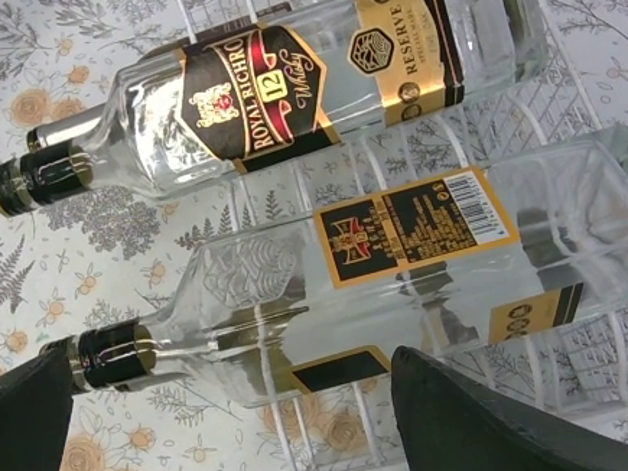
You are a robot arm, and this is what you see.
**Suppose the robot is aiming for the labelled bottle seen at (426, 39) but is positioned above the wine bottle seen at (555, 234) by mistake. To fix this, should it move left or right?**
left

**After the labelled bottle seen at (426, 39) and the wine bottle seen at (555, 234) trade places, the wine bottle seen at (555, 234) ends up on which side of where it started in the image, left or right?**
left

